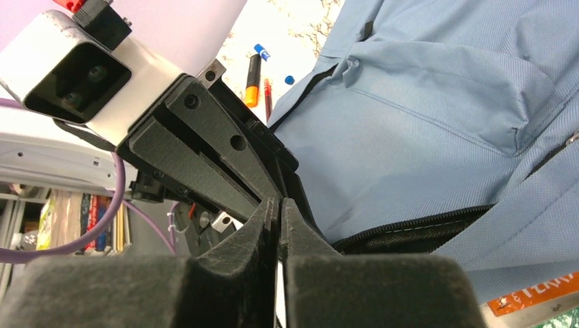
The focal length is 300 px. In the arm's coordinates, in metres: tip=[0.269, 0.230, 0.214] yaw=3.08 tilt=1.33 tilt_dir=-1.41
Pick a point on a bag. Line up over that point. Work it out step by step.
Bag: pixel (425, 124)
Where the gripper would land: (395, 232)
Gap right in the image ≈ 0.032 m
Gap up in the image ≈ 0.095 m
Image right, in the arm's axes = (cos(yaw), sin(yaw)) = (cos(3.08), sin(3.08)) = (-0.998, 0.062)
Image up, in the arm's axes = (-sin(yaw), cos(yaw)) = (-0.062, -0.998)
Move = gap right × image right + gap up × image up = 0.032 × (-0.998, 0.062) + 0.095 × (-0.062, -0.998) = (-0.038, -0.093) m
New position = tip + move = (0.269, 0.230) + (-0.038, -0.093) = (0.231, 0.137) m
Distance to move = √((-0.038)² + (-0.093)²) = 0.100 m
Lined up to begin with (within 0.02 m)? 0.100 ≥ 0.02, so no
